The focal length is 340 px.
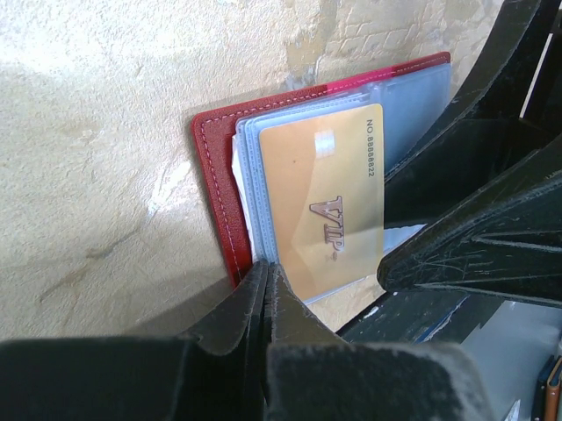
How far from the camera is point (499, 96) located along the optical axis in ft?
0.470

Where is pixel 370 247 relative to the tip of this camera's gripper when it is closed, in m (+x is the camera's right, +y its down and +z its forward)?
(0.049, -0.008, 0.017)

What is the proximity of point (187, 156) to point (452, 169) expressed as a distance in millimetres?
117

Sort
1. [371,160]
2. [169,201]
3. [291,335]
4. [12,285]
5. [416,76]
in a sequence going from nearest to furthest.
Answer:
[291,335] → [12,285] → [169,201] → [371,160] → [416,76]

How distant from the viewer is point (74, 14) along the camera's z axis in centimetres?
9.3

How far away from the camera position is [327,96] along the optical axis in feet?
0.466

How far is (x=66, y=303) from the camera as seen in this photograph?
108 millimetres

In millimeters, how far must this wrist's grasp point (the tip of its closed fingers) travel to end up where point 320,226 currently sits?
29

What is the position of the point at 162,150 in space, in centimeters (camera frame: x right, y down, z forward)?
(-4.2, -2.1, 11.6)

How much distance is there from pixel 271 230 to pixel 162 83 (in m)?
0.068

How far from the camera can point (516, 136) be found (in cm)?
15.3

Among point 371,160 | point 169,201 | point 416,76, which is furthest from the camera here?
point 416,76

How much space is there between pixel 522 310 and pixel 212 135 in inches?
18.10

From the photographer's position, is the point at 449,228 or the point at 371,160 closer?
the point at 449,228

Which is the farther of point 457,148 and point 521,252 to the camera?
point 457,148

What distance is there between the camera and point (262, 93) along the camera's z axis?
0.134 metres

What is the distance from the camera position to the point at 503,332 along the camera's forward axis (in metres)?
0.392

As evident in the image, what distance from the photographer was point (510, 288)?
0.128m

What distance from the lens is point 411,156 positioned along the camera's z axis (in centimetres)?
15.4

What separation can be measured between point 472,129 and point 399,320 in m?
0.145

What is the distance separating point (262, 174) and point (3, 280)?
8.7 cm

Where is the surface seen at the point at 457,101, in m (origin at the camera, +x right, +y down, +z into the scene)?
(0.077, -0.050, 0.152)

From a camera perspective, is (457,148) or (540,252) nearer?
(540,252)

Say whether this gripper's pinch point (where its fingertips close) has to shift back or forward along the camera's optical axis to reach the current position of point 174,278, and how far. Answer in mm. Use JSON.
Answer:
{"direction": "back", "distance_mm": 19}

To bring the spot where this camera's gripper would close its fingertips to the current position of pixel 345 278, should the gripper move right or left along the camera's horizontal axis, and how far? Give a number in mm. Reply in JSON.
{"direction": "right", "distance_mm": 37}

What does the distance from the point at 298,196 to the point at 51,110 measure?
0.087m

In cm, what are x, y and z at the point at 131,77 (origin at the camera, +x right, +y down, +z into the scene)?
(-4.8, -4.2, 10.5)
